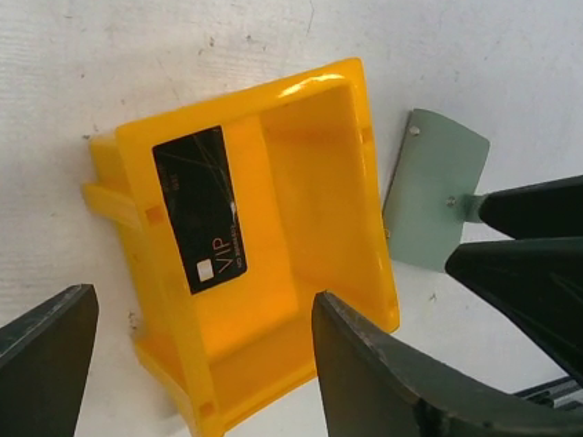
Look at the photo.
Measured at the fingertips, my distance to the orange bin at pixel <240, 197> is 0.169 m.
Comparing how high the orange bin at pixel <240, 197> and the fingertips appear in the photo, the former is higher.
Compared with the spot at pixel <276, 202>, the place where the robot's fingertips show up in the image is lower.
